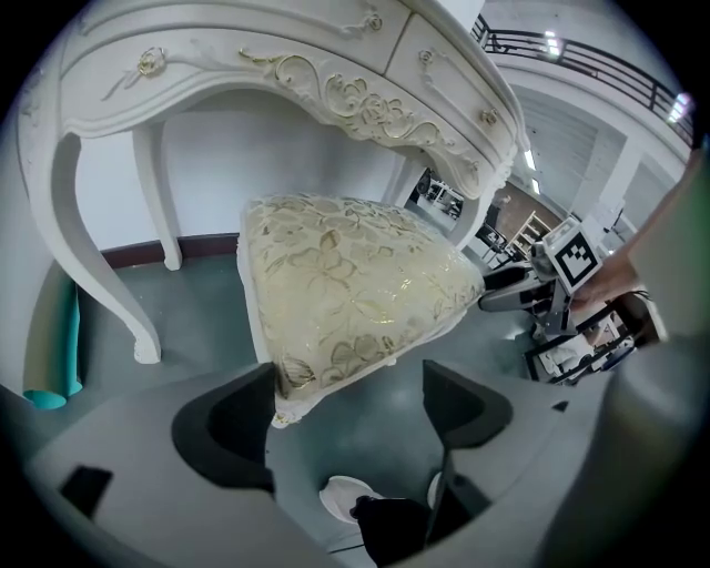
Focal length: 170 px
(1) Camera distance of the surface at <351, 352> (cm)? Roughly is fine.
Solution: It's roughly 8 centimetres from the lens.
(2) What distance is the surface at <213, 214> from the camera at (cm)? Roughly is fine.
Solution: It's 47 centimetres away.
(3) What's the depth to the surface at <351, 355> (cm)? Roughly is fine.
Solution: Looks like 8 centimetres.
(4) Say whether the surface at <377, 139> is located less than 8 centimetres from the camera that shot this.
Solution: no
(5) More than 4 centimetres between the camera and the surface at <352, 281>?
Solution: yes
